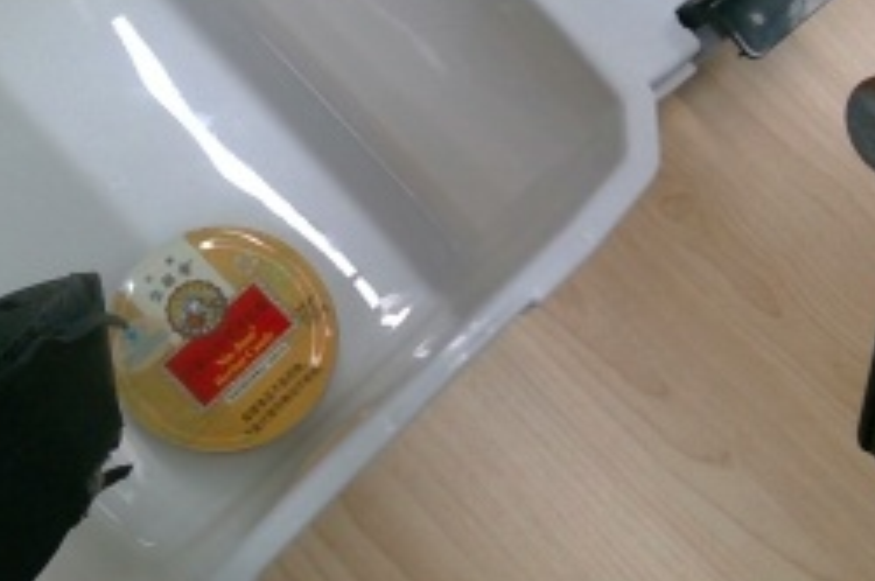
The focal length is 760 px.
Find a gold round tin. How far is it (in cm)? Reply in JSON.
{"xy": [229, 337], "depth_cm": 23.3}
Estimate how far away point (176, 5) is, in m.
0.280
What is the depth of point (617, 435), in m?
0.274
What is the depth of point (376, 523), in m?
0.254
